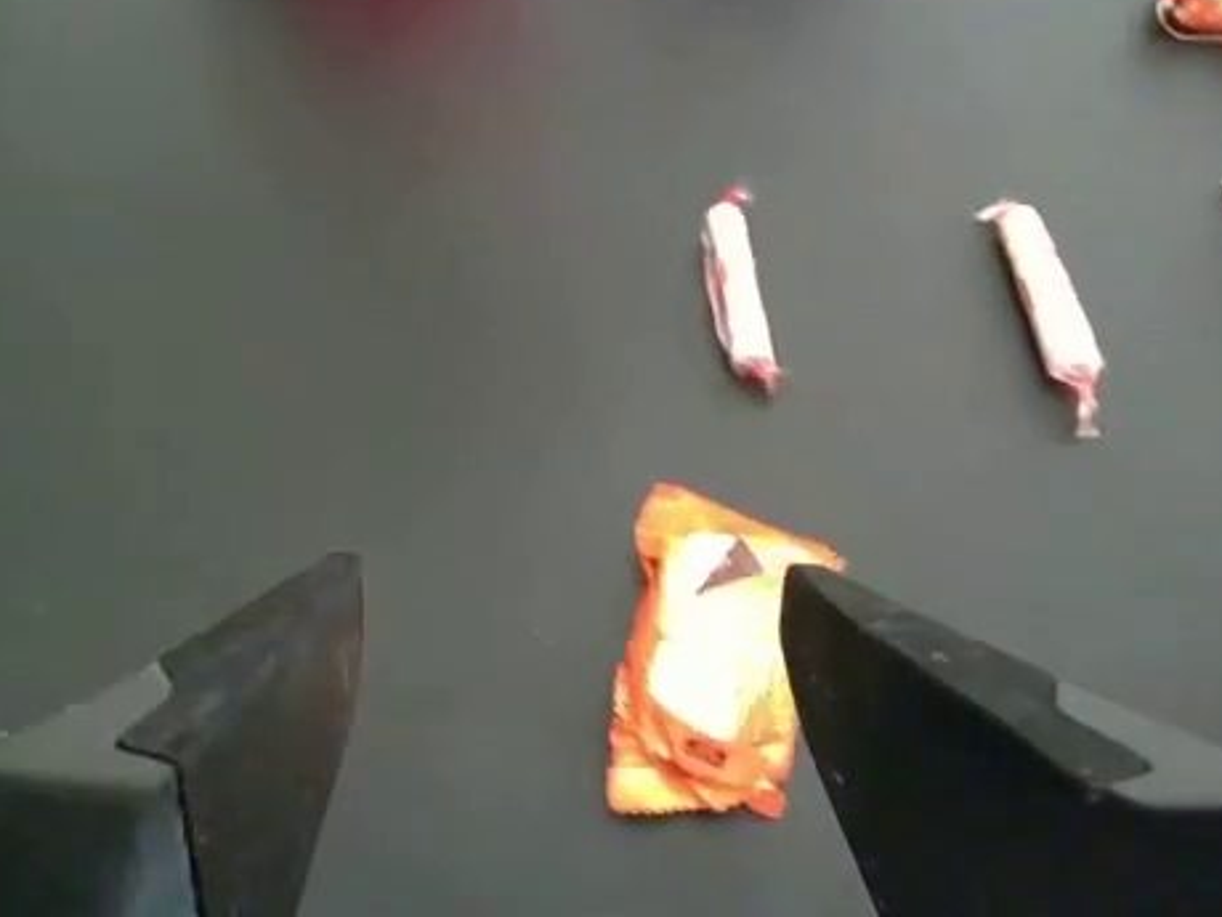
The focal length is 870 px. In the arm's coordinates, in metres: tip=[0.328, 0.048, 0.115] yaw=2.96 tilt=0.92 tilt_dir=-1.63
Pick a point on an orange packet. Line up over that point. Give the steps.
Orange packet: at (705, 716)
Spot straight below the gripper: (620, 771)
Offset right in the picture ≈ 0.020 m
Offset up in the picture ≈ 0.009 m
Picture right, in the arm's axes = (cos(yaw), sin(yaw)) = (cos(2.96), sin(2.96)) = (-0.984, 0.181)
Picture up, in the arm's axes = (-sin(yaw), cos(yaw)) = (-0.181, -0.984)
Move = offset right * picture right + offset up * picture up = 0.020 * (-0.984, 0.181) + 0.009 * (-0.181, -0.984) = (-0.021, -0.005) m
Target = tip + move = (0.328, 0.048) + (-0.021, -0.005) = (0.307, 0.043) m
Length of the move = sqrt((-0.021)^2 + (-0.005)^2) = 0.022 m
Already lined up (within 0.02 m)? 0.022 >= 0.02, so no
